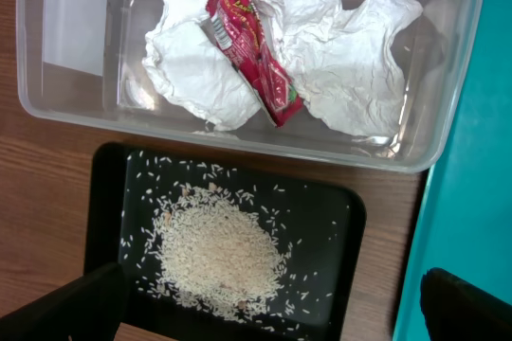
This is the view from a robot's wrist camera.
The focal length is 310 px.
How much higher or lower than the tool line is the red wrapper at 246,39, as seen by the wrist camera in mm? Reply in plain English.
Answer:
58 mm up.
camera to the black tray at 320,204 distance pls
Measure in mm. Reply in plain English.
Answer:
It's roughly 302 mm from the lens.
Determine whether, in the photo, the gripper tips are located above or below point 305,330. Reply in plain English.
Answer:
In the photo, the gripper tips are above point 305,330.
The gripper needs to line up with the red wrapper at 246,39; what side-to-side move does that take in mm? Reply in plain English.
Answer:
Close to 25 mm left.
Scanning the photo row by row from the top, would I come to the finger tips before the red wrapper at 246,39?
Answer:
No.
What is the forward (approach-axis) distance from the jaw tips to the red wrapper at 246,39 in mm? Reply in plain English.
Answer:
Close to 220 mm.
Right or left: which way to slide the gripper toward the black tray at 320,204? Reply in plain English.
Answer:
Pretty sure it's right.
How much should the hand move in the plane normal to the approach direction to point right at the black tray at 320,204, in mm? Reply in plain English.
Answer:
The gripper should go 43 mm right and 90 mm down.
